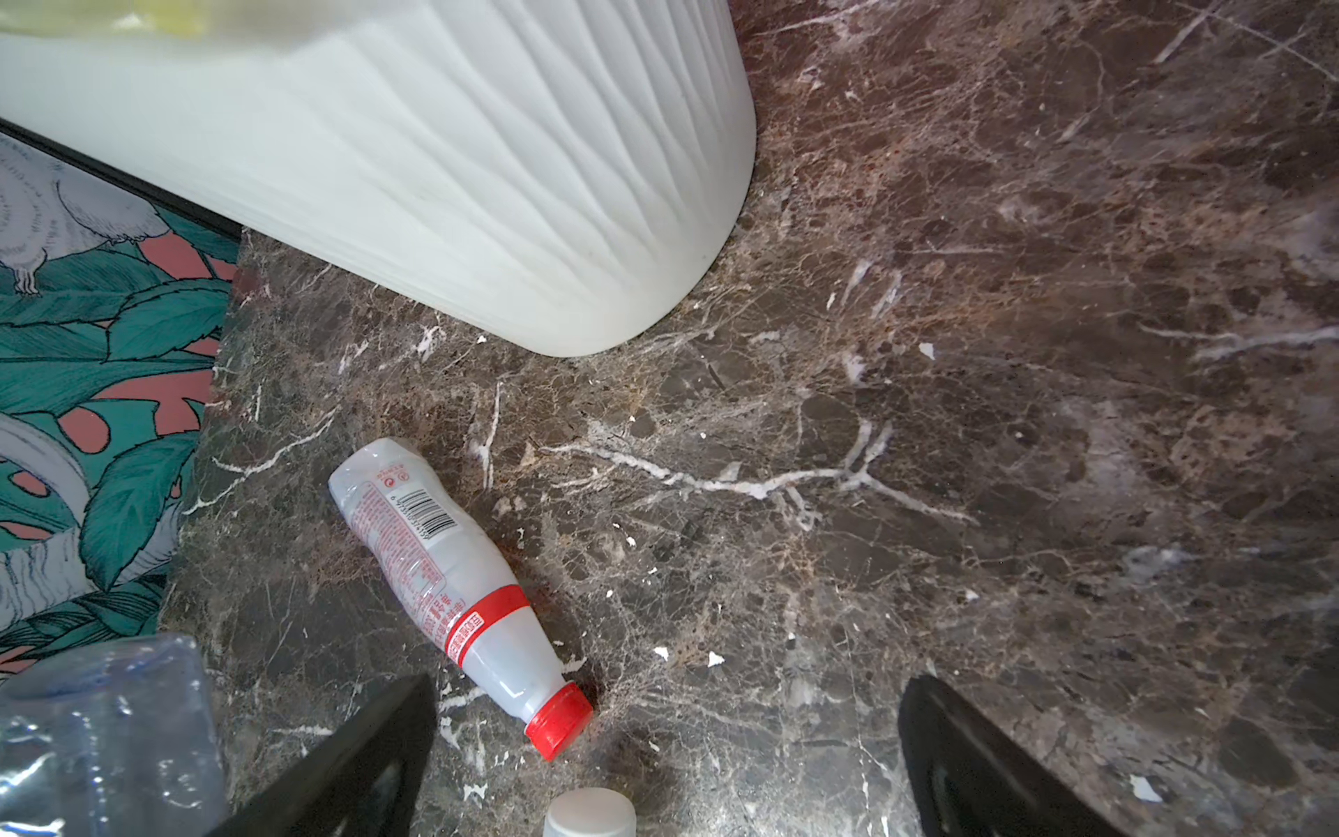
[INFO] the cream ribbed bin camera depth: 15.4 centimetres.
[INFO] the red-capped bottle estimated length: 20.0 centimetres.
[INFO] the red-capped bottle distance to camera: 24.3 centimetres.
